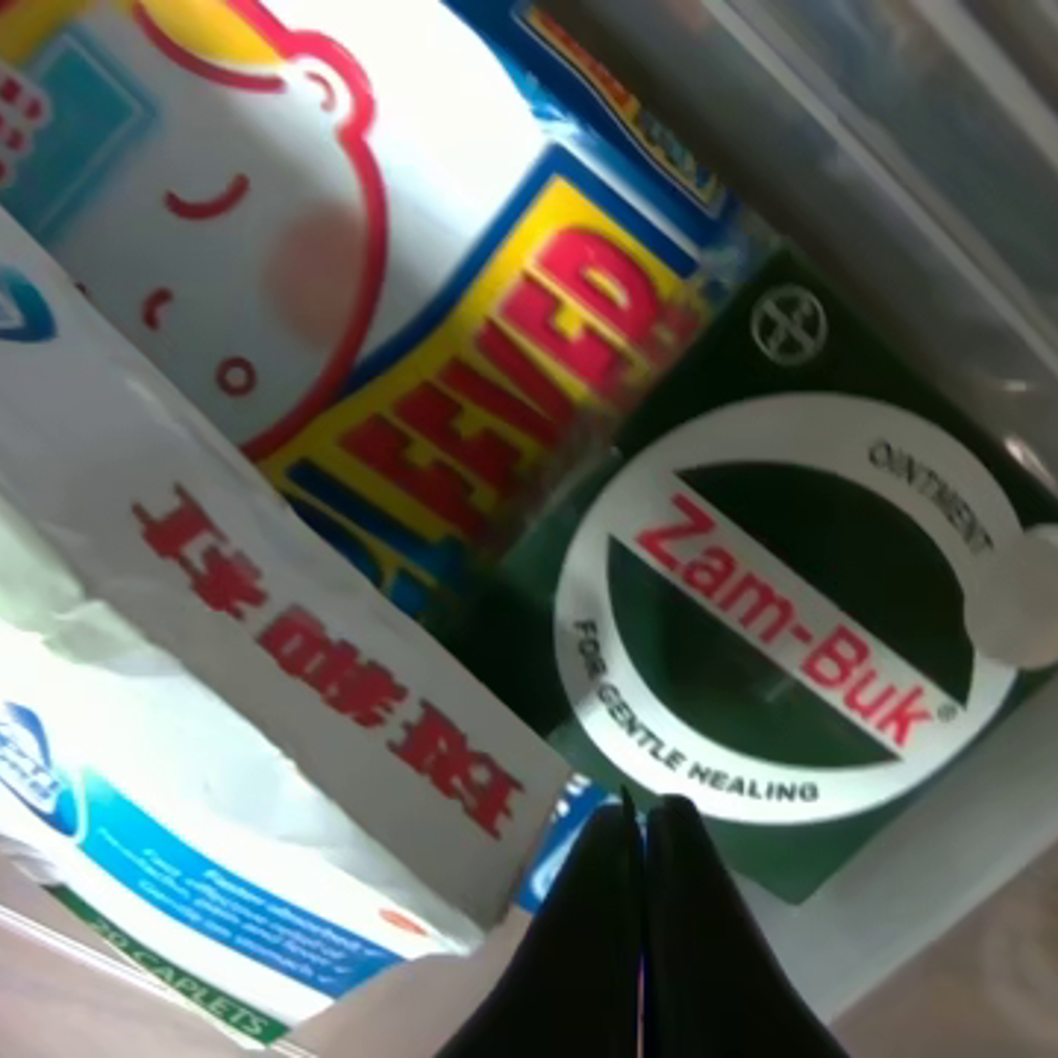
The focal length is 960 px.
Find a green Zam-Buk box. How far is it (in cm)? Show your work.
Position in the image: (803, 589)
Edges: (622, 786), (963, 421)
Span in the image = √((963 - 622)² + (786 - 421)²) = 500 px
Actual span ≈ 6.3 cm
Distance = focal length · actual span / span in the image = 960 · 6.3 / 500 = 12.1 cm
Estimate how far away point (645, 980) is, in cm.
7.1
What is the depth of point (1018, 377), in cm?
15.9
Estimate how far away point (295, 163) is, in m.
0.114
